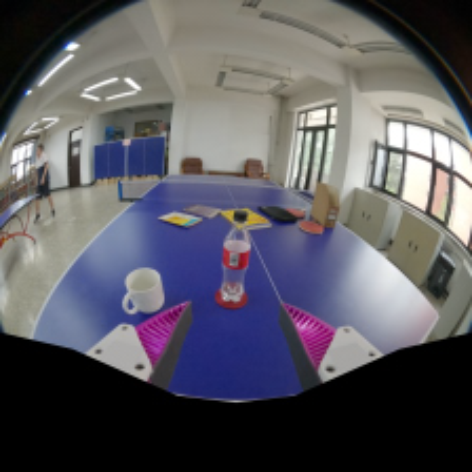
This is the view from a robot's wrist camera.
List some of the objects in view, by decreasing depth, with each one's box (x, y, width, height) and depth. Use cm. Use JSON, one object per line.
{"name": "brown armchair", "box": [244, 158, 26, 21], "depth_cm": 612.0}
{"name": "brown armchair", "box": [181, 158, 23, 17], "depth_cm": 568.3}
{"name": "blue folding partition", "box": [143, 137, 21, 40], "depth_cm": 537.4}
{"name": "blue folding partition", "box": [95, 143, 15, 36], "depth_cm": 528.1}
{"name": "blue folding partition", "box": [129, 139, 16, 36], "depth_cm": 528.1}
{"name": "blue folding partition", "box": [110, 141, 14, 36], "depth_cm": 514.9}
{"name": "beige metal cabinet", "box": [348, 188, 54, 61], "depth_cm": 257.5}
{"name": "black table tennis paddle", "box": [259, 206, 38, 15], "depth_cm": 116.9}
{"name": "brown cardboard box", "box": [312, 183, 27, 45], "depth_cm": 108.4}
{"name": "red round coaster", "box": [299, 221, 25, 13], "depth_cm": 104.5}
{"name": "yellow book", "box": [221, 209, 51, 21], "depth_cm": 100.3}
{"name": "yellow book", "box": [158, 213, 44, 15], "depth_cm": 94.0}
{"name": "white mug", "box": [122, 268, 42, 46], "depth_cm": 43.3}
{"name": "clear plastic bottle", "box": [221, 211, 30, 92], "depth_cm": 40.6}

